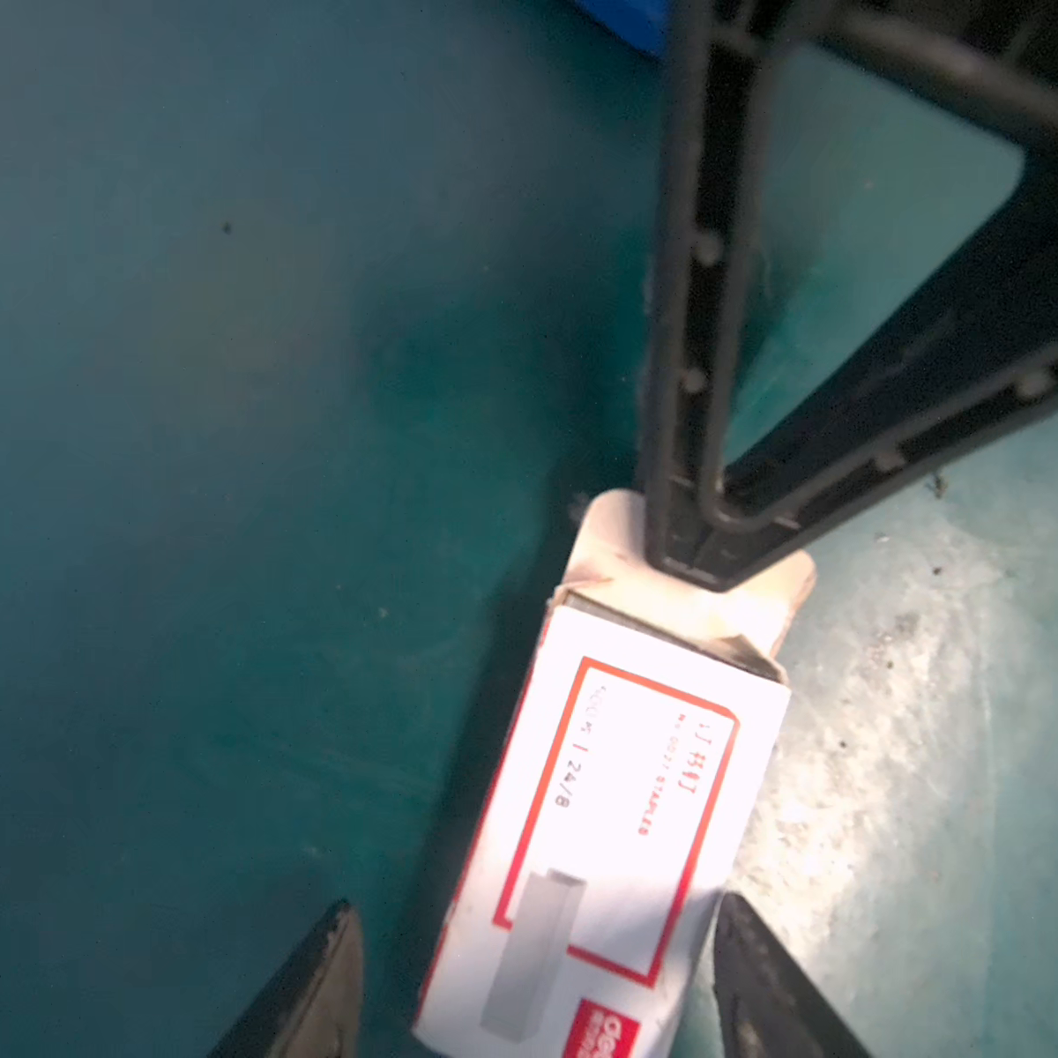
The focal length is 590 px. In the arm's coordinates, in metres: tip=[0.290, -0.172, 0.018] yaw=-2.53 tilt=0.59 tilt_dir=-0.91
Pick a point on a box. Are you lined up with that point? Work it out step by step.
Box: at (655, 692)
Going straight down, the gripper lands at: (531, 909)
Error right in the image: about 0.018 m
Error up in the image: about 0.033 m
Image right, in the arm's axes = (cos(yaw), sin(yaw)) = (cos(-2.53), sin(-2.53)) = (-0.819, -0.574)
Image up, in the arm's axes = (-sin(yaw), cos(yaw)) = (0.574, -0.819)
Move = error right * image right + error up * image up = 0.018 * (-0.819, -0.574) + 0.033 * (0.574, -0.819) = (0.004, -0.037) m
Target = tip + move = (0.290, -0.172) + (0.004, -0.037) = (0.294, -0.209) m
Distance to move = sqrt(0.004^2 + (-0.037)^2) = 0.037 m
Lined up (within 0.02 m)? 0.037 >= 0.02, so no
